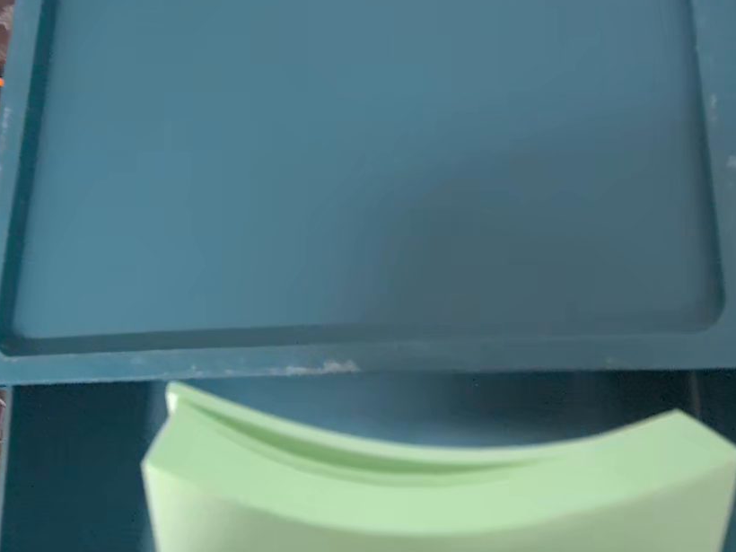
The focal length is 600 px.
the surface at <251, 249> camera range (millimetres): 142
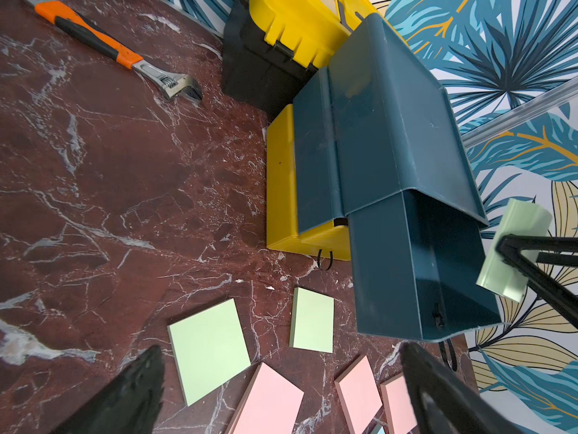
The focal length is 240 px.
the surface at <391, 226> camera range (millimetres): 209
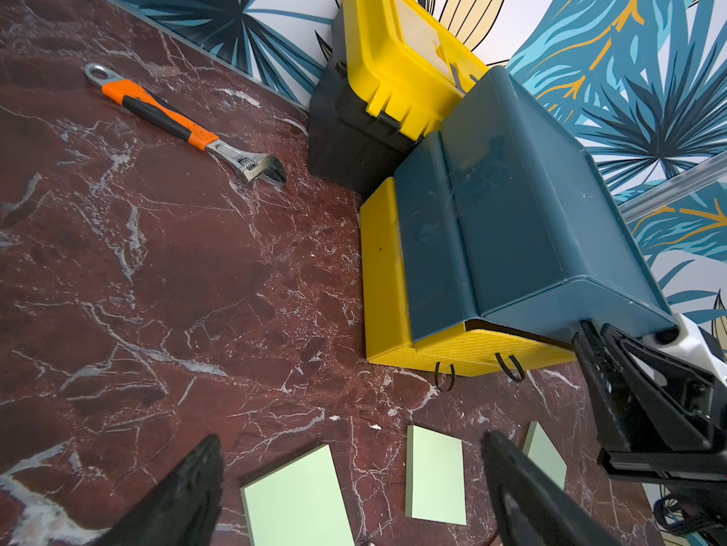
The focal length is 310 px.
the surface at <121, 387> camera range (millimetres): 213
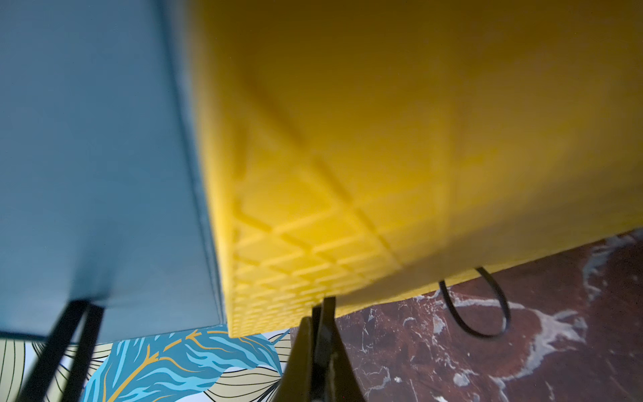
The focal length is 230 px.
the surface at <219, 345> camera range (millimetres): 583
